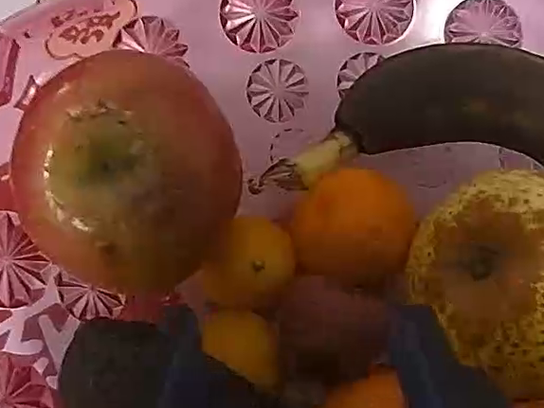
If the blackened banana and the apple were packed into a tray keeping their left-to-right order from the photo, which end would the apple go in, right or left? Left.
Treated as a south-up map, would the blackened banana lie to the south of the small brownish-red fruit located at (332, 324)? Yes.
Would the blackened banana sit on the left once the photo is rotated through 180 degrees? Yes.
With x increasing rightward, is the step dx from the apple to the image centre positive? Yes.
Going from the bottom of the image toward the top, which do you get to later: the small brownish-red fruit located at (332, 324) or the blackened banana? The blackened banana.
